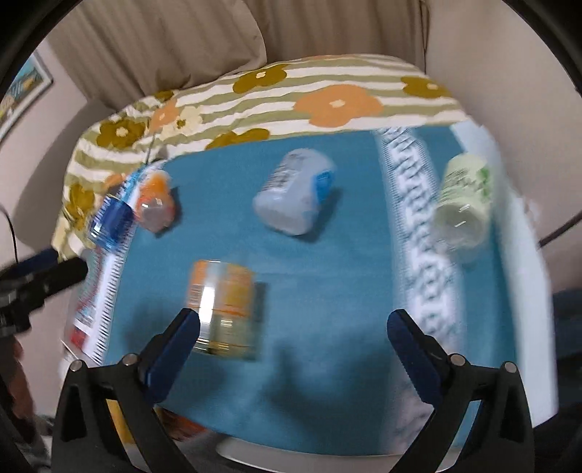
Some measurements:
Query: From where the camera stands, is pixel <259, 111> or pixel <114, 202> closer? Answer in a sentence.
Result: For pixel <259, 111> versus pixel <114, 202>, closer to the camera is pixel <114, 202>.
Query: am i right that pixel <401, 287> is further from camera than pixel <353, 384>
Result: Yep
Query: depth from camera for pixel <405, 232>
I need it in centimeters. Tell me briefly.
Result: Judging by eye, pixel <405, 232> is 21.4 centimeters from the camera.
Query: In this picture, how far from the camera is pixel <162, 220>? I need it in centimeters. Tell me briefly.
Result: Measured from the camera, pixel <162, 220> is 27.3 centimeters away.
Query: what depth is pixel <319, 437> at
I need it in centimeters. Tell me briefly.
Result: Pixel <319, 437> has a depth from the camera of 14.9 centimeters.
